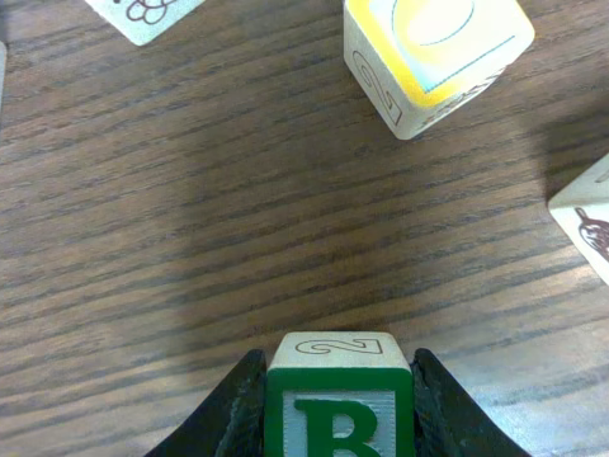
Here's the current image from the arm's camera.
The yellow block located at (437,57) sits 3 inches from the camera.
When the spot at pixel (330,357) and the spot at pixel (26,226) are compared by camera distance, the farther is the spot at pixel (26,226).
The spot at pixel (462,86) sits 3 inches from the camera.
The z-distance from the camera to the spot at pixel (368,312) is 4 inches.
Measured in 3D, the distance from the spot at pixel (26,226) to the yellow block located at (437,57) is 5 inches.
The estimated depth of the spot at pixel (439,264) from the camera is 4 inches.
